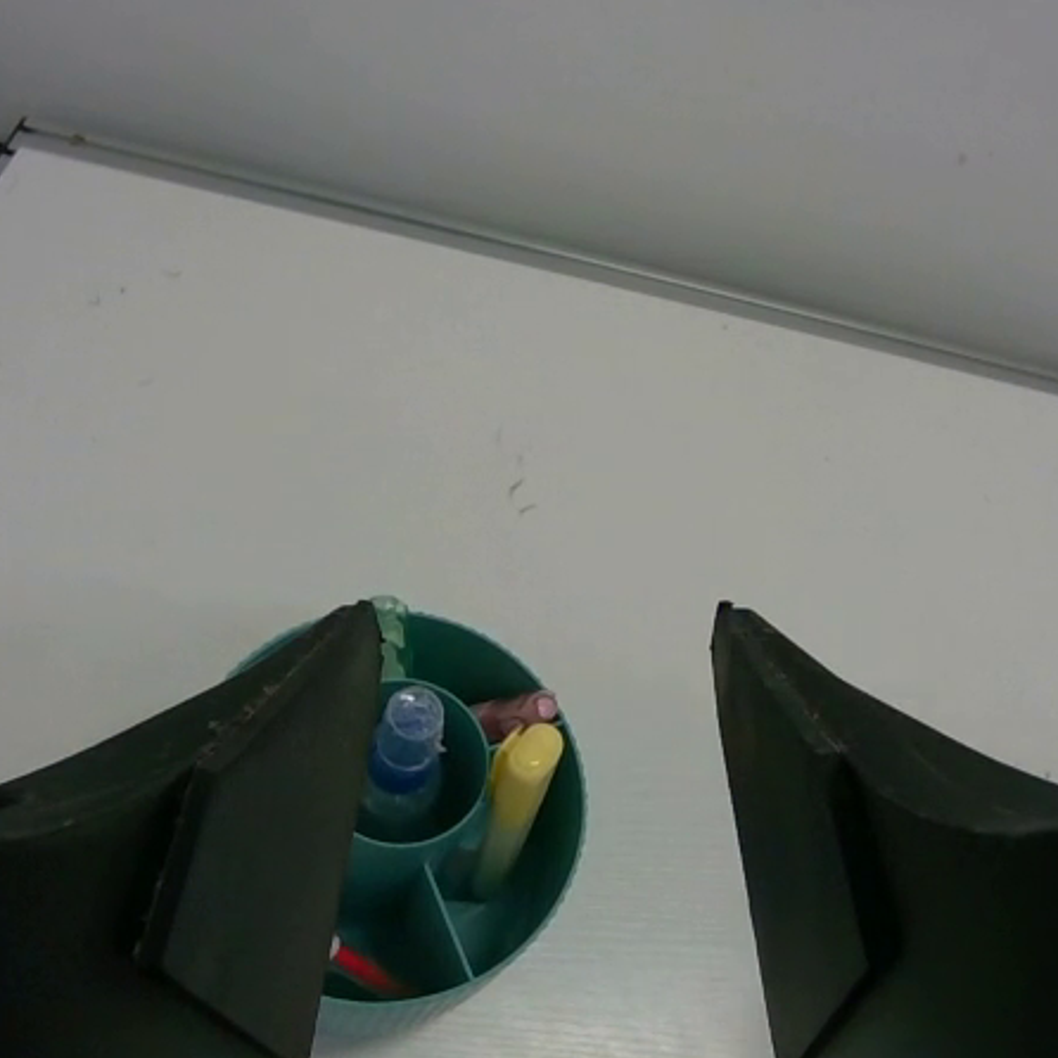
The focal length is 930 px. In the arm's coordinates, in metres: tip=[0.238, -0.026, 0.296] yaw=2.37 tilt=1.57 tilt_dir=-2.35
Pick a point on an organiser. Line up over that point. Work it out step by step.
Organiser: pixel (568, 831)
Going straight down, the gripper lands at: (359, 998)
Gap right in the picture ≈ 0.069 m
Gap up in the picture ≈ 0.055 m
Picture right, in the arm's axes = (cos(yaw), sin(yaw)) = (cos(2.37), sin(2.37)) = (-0.717, 0.697)
Picture up, in the arm's axes = (-sin(yaw), cos(yaw)) = (-0.697, -0.717)
Move = gap right · picture right + gap up · picture up = 0.069 · (-0.717, 0.697) + 0.055 · (-0.697, -0.717) = (-0.088, 0.009) m
Target = tip + move = (0.238, -0.026) + (-0.088, 0.009) = (0.150, -0.017) m
Distance to move = √((-0.088)² + 0.009²) = 0.088 m
Lined up before moving (within 0.02 m)? 0.088 ≥ 0.02, so no
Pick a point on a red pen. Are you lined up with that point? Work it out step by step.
Red pen: pixel (368, 971)
Going straight down, the gripper lands at: (359, 998)
Gap right in the picture ≈ 0.002 m
Gap up in the picture ≈ 0.008 m
Picture right, in the arm's axes = (cos(yaw), sin(yaw)) = (cos(2.37), sin(2.37)) = (-0.717, 0.697)
Picture up, in the arm's axes = (-sin(yaw), cos(yaw)) = (-0.697, -0.717)
Move = gap right · picture right + gap up · picture up = 0.002 · (-0.717, 0.697) + 0.008 · (-0.697, -0.717) = (-0.007, -0.004) m
Target = tip + move = (0.238, -0.026) + (-0.007, -0.004) = (0.231, -0.030) m
Distance to move = √((-0.007)² + (-0.004)²) = 0.008 m
Lined up (within 0.02 m)? 0.008 < 0.02, so yes
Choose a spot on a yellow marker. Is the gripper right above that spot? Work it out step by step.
Yellow marker: pixel (515, 800)
Going straight down, the gripper lands at: (359, 998)
Gap right in the picture ≈ 0.038 m
Gap up in the picture ≈ 0.047 m
Picture right, in the arm's axes = (cos(yaw), sin(yaw)) = (cos(2.37), sin(2.37)) = (-0.717, 0.697)
Picture up, in the arm's axes = (-sin(yaw), cos(yaw)) = (-0.697, -0.717)
Move = gap right · picture right + gap up · picture up = 0.038 · (-0.717, 0.697) + 0.047 · (-0.697, -0.717) = (-0.060, -0.007) m
Target = tip + move = (0.238, -0.026) + (-0.060, -0.007) = (0.178, -0.033) m
Distance to move = √((-0.060)² + (-0.007)²) = 0.060 m
Lined up (within 0.02 m)? 0.060 ≥ 0.02, so no
